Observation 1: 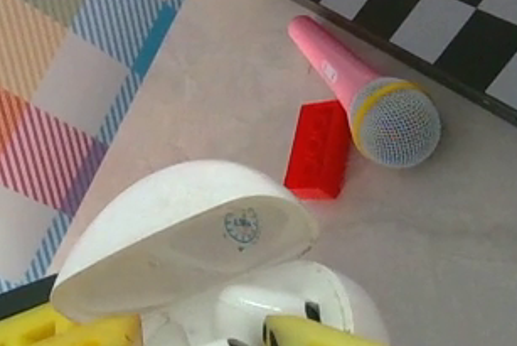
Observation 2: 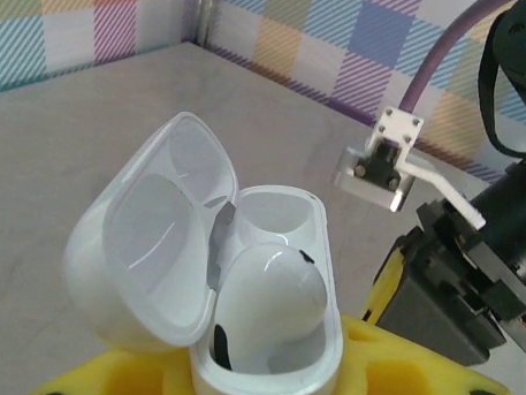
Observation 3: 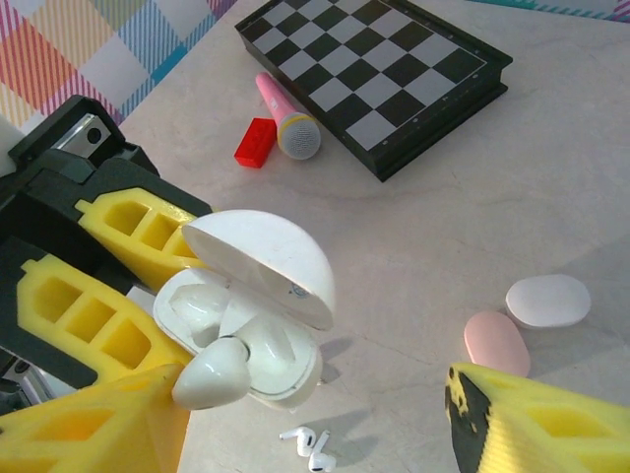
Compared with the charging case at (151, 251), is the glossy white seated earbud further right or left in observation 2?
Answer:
right
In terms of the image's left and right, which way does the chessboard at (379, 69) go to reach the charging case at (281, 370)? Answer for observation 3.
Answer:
left
